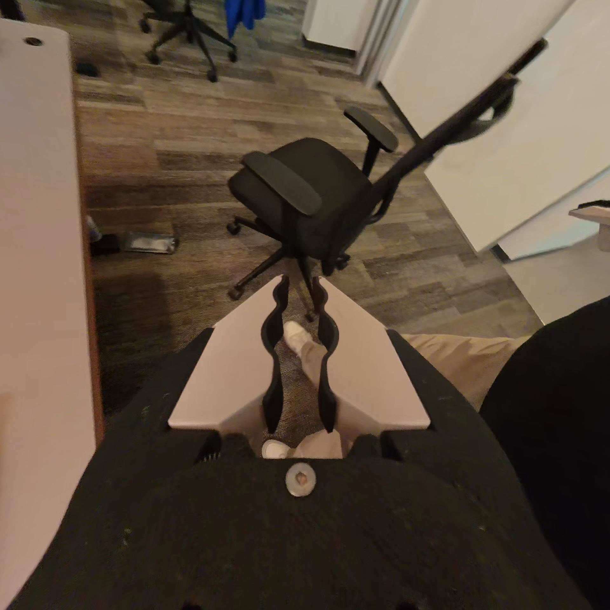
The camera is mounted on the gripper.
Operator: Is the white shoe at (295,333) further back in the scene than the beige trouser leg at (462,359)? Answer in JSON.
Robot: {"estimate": true}
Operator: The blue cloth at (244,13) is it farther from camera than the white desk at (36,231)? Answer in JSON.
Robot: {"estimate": true}
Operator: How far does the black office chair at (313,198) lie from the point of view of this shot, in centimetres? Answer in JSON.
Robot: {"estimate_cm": 68.3}
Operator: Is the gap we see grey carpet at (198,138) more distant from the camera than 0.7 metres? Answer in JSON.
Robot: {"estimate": true}
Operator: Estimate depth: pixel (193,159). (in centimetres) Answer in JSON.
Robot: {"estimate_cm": 152.4}
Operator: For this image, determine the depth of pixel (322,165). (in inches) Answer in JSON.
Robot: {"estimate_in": 40.1}
